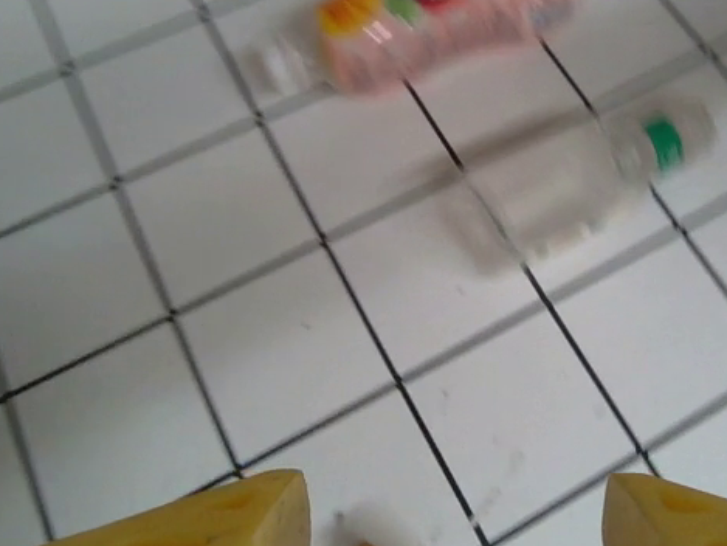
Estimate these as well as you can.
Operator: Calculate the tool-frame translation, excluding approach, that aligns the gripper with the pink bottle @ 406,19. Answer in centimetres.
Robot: 2.7 centimetres to the left; 4.9 centimetres up
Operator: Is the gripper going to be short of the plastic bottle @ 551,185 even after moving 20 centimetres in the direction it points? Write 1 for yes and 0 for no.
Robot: 1
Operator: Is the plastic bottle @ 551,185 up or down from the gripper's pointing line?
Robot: down
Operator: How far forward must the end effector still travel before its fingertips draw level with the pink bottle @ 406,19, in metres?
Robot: 0.322 metres
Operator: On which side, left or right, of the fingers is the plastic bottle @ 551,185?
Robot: right
